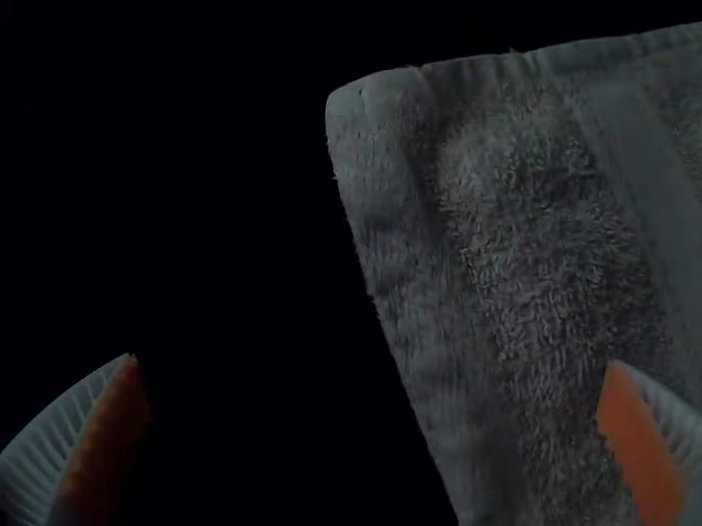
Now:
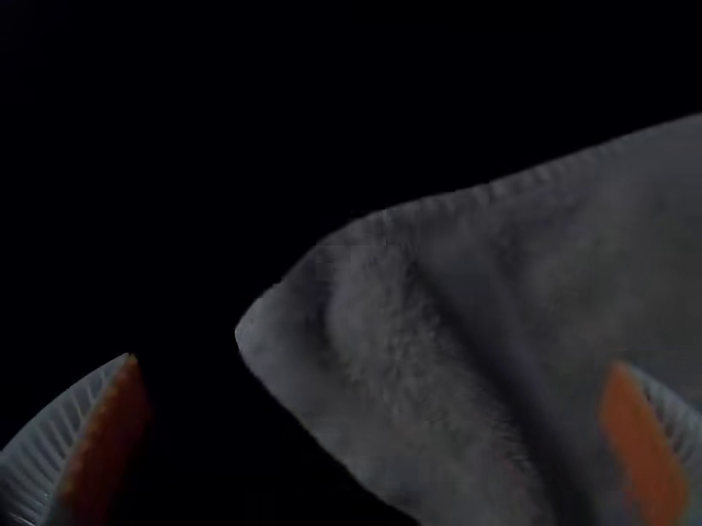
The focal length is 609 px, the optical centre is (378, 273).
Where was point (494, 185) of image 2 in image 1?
[647, 36]
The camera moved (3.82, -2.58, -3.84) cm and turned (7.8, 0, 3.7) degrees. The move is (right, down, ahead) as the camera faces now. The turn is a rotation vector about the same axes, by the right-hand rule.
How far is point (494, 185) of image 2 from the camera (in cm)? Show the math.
Match in image 1: (647, 36)
Lens distortion: too large to triangulate
Depth ≈ 19.9 cm
